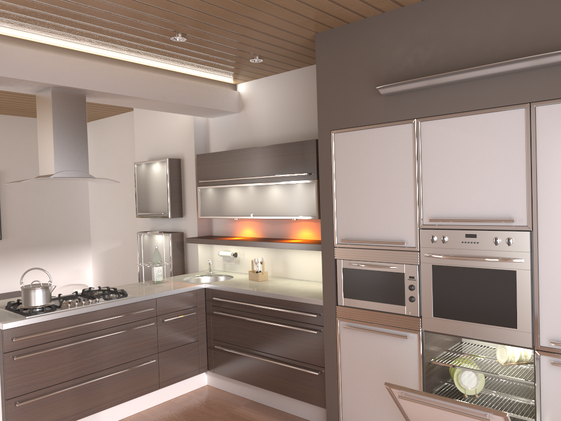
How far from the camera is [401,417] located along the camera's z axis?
294cm

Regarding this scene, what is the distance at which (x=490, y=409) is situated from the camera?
7.06ft

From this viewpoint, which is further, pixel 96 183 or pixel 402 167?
pixel 96 183

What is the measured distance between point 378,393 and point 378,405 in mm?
76

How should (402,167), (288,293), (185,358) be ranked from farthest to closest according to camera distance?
1. (185,358)
2. (288,293)
3. (402,167)

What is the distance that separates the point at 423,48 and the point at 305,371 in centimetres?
224

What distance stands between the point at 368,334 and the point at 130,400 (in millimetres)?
1927

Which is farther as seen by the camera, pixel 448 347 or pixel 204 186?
pixel 204 186

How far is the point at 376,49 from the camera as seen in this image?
9.64 feet

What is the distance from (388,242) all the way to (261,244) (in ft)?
4.57

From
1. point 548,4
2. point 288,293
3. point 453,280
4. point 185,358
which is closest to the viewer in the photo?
point 548,4

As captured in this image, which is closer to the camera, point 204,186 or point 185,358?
point 185,358

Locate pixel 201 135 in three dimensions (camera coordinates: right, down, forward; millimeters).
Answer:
(-794, -755, 4870)

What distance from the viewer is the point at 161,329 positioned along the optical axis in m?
3.82

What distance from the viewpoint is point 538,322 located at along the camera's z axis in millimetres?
2413

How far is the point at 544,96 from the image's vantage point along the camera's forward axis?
92.6 inches

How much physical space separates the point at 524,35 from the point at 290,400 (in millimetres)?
2830

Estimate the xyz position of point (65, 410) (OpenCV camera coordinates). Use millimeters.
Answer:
(-1433, 1335, 3239)

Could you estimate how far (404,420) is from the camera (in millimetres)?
2928

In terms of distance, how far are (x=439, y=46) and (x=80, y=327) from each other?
289cm

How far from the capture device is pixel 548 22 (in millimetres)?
2331

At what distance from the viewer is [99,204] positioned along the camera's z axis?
6.36 meters

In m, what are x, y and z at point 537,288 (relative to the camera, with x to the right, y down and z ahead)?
(1.27, 0.39, 2.41)
